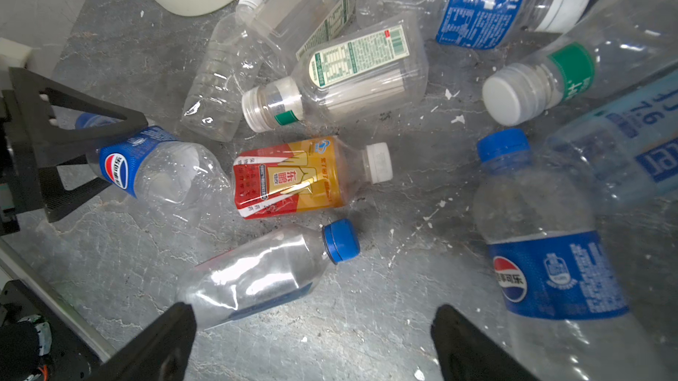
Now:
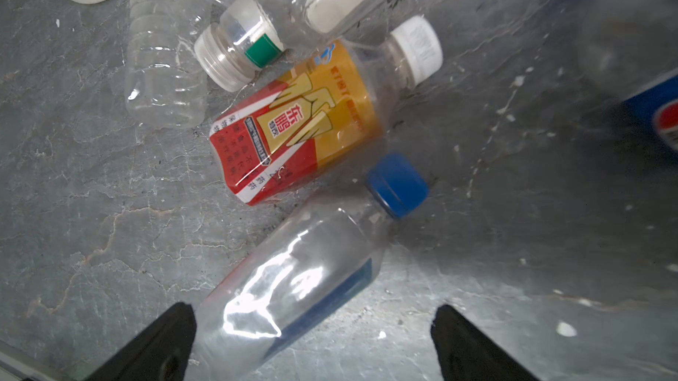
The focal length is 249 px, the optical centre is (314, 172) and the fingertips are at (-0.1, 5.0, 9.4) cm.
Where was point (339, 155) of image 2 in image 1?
[312, 209]
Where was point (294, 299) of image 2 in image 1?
[253, 289]
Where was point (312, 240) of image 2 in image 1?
[278, 255]
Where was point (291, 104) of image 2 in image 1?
[291, 168]
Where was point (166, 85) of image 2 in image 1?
[214, 114]
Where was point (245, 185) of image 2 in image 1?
[246, 206]
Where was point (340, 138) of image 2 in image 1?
[314, 200]
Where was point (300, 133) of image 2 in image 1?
[291, 189]
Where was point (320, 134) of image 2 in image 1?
[303, 194]
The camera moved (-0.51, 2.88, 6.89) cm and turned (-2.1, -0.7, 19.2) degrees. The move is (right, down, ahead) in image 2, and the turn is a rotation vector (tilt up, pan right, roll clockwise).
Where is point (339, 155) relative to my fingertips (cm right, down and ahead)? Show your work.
Same point in image 1: (312, 209)
Lens distortion: small, but non-square pixels can throw off triangulation
Depth ≈ 13.7 cm
Right of the camera = (x - centre x) * depth / focal length = (339 - 314) * 13.7 / 249 = 1.4 cm
Down from the camera = (y - centre y) * depth / focal length = (155 - 172) * 13.7 / 249 = -0.9 cm
Offset = (right, down, depth) - fingertips = (1.4, -0.9, 13.7) - (-0.1, 5.0, 9.4) = (1.5, -5.9, 4.3) cm
Is that point where the fingertips would close? no
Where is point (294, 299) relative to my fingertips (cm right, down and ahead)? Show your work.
Same point in image 1: (253, 289)
Lens distortion: small
Without the rotation = (253, 289) rotated by (2.1, 0.7, -19.2) degrees = (297, 291)
Shift in y = 291 - 299 = -8 px, too small to triangulate
Depth ≈ 13.1 cm
Right of the camera ≈ -1.0 cm
Down from the camera ≈ 6.2 cm
Offset = (right, down, depth) - fingertips = (-1.0, 6.2, 13.1) - (-0.1, 5.0, 9.4) = (-0.9, 1.2, 3.7) cm
Is that point where the fingertips would close? no
